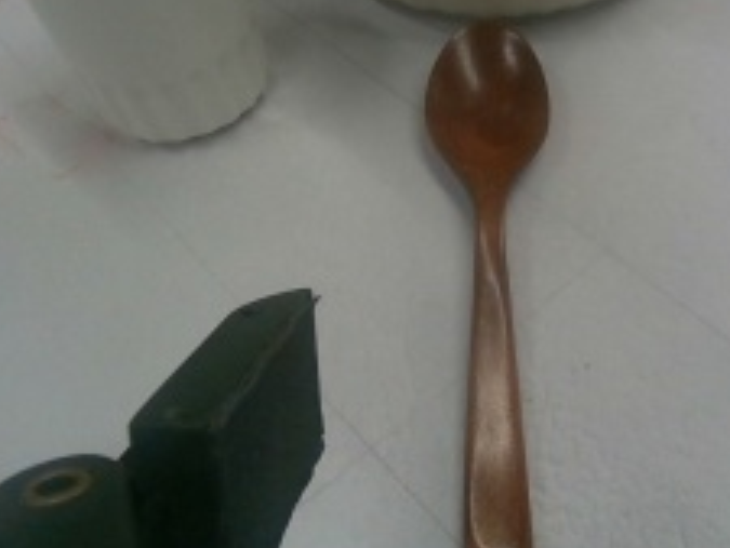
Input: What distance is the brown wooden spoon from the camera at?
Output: ~8.0 inches
